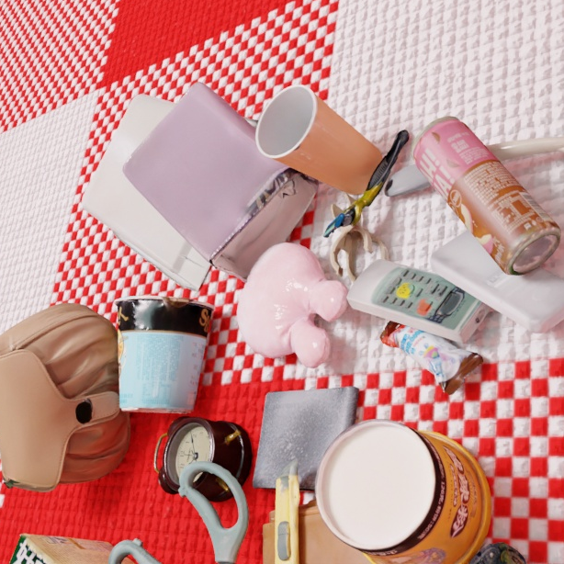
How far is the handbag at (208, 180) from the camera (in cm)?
94.2
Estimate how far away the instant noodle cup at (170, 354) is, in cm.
92.7
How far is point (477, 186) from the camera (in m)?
0.68
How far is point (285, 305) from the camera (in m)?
0.82
